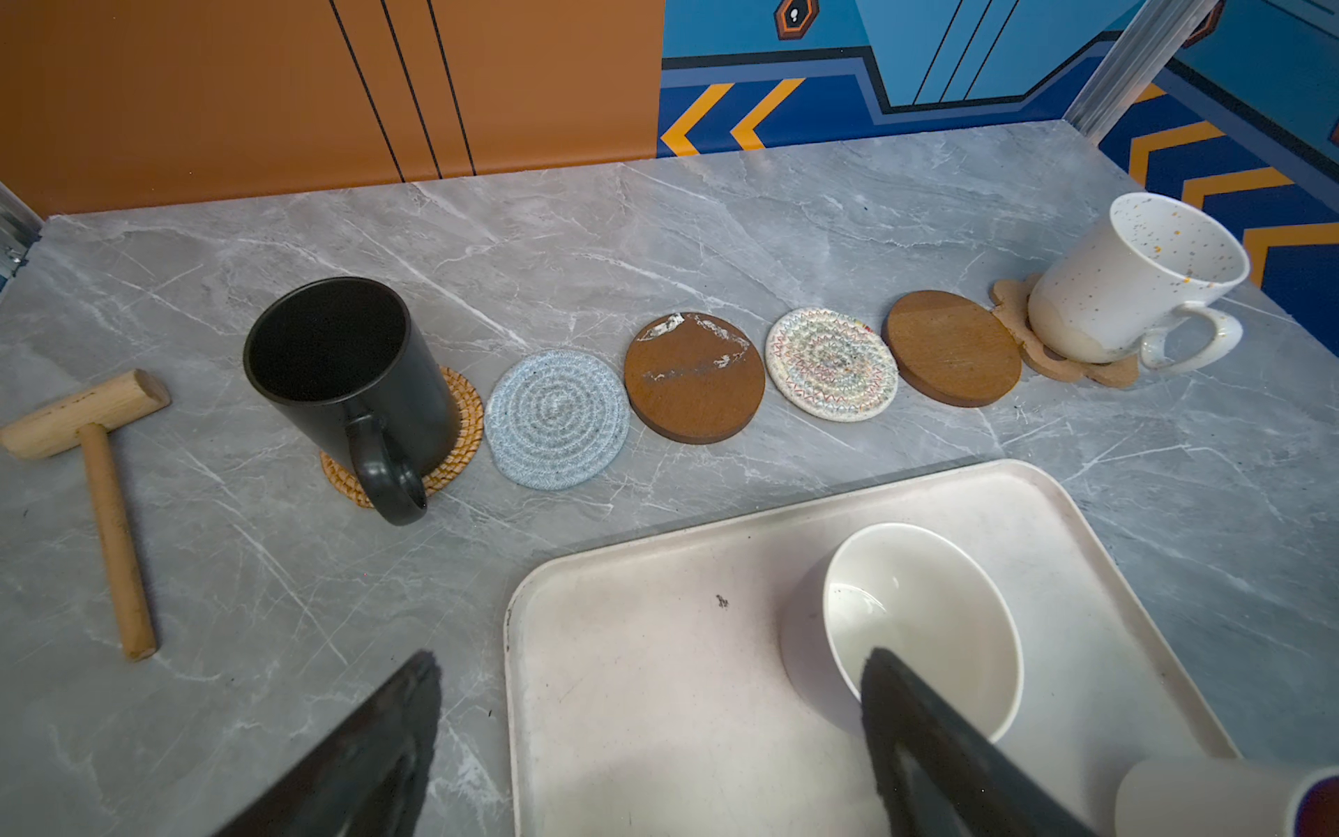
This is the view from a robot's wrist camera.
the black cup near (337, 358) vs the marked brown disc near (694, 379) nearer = The black cup.
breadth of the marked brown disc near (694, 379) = 10.7 centimeters.
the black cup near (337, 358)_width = 7.7 centimeters.
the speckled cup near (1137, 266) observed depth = 32.2 centimeters.
